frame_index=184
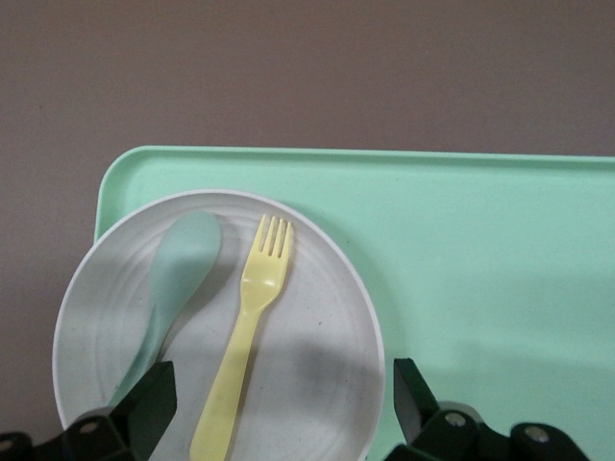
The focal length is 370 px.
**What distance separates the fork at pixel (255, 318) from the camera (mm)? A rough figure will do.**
221

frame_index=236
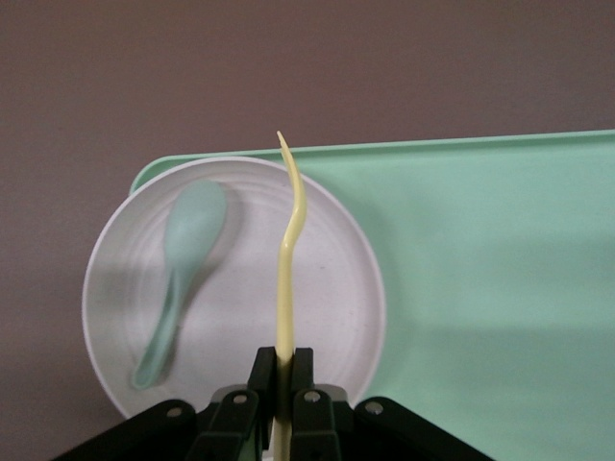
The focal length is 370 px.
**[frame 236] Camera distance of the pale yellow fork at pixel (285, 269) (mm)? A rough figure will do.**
169

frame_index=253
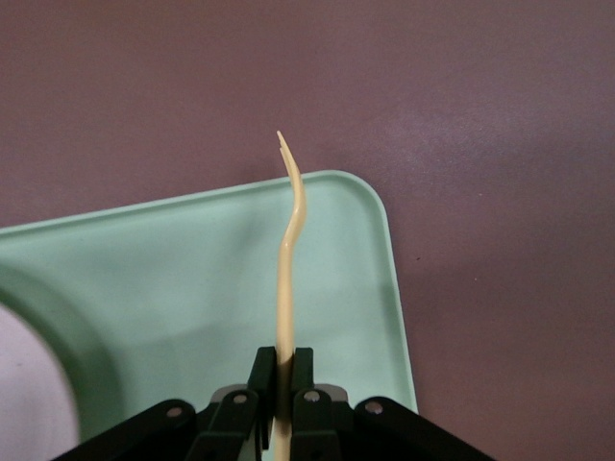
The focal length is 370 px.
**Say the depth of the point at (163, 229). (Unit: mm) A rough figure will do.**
226

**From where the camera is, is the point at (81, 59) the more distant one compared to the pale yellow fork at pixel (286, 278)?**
Yes.

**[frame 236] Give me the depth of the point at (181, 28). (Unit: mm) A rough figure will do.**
285

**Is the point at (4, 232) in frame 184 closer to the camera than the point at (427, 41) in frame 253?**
No.

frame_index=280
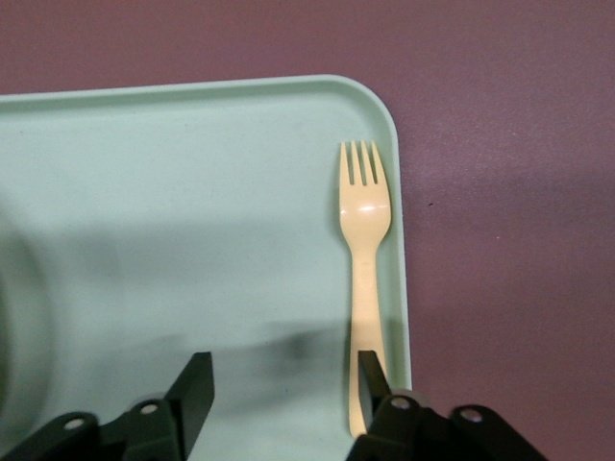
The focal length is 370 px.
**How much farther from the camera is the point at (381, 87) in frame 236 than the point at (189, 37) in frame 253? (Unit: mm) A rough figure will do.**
39

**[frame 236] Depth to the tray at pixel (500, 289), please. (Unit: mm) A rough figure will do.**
242

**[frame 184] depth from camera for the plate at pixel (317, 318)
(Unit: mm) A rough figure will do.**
223

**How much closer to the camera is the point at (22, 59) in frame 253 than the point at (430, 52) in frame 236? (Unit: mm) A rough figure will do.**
40

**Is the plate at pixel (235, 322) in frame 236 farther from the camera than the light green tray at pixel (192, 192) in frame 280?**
Yes.

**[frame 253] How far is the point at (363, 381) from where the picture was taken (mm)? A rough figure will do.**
238

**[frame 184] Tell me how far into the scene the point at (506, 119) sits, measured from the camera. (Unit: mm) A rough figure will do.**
222

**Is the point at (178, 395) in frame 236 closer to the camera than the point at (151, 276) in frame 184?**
No.

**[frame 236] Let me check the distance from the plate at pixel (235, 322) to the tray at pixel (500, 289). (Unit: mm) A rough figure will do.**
179

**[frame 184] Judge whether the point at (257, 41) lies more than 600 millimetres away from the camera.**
No.

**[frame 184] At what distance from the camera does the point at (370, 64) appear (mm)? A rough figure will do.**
239

